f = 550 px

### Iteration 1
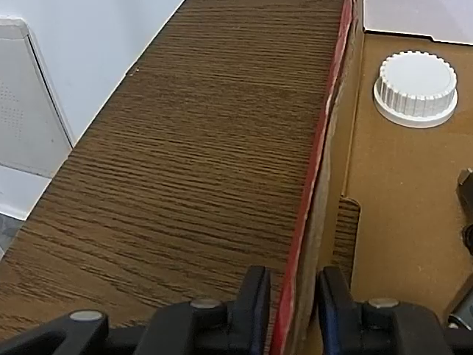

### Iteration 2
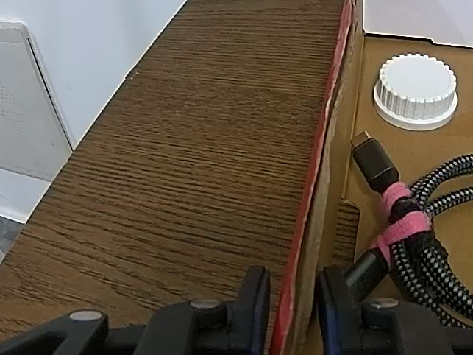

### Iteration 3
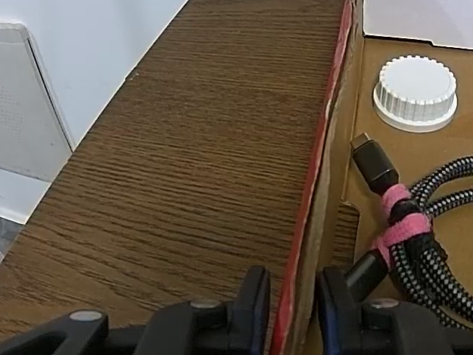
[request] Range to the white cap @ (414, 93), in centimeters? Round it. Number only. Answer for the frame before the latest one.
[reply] 24
